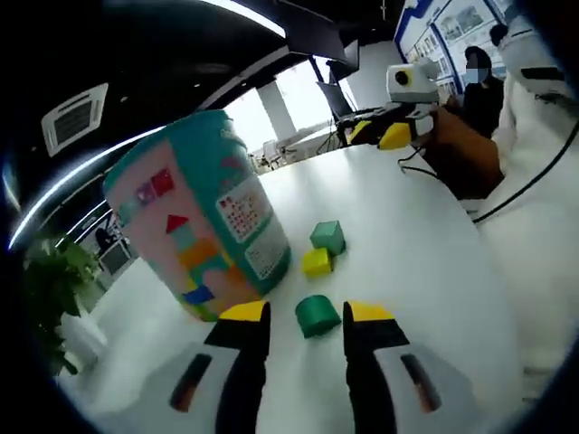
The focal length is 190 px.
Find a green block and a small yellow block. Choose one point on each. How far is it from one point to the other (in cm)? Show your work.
Green block: pixel (327, 235), depth ≈ 20.9 cm
Small yellow block: pixel (317, 264), depth ≈ 19.4 cm
Difference across the image ≈ 3.1 cm
Depth difference = 20.9 - 19.4 = 1.5 cm
Distance = √(difference across the image² + depth difference²) = √(3.1² + 1.5²) = 3.4 cm
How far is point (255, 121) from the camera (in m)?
4.68
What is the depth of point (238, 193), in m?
0.18
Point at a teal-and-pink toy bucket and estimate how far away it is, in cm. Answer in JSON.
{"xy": [185, 194], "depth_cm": 14.0}
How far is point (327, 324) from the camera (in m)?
0.14
